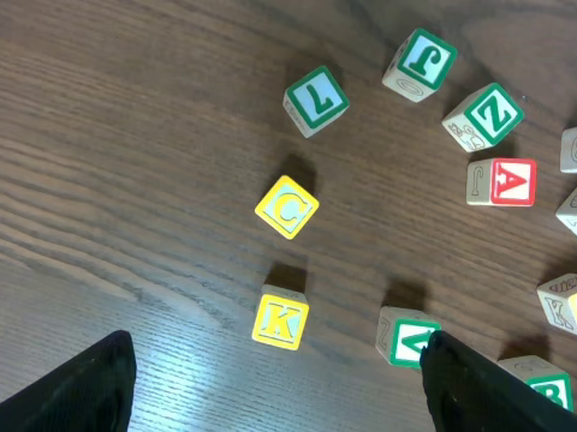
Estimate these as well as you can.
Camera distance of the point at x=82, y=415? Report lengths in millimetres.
73 millimetres
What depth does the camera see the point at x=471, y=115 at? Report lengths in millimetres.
249 millimetres
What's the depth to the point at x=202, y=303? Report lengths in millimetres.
269 millimetres
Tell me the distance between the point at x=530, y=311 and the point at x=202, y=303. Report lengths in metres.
0.236 metres
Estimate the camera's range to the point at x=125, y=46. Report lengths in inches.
10.3 inches
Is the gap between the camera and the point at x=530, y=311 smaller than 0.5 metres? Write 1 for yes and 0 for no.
1
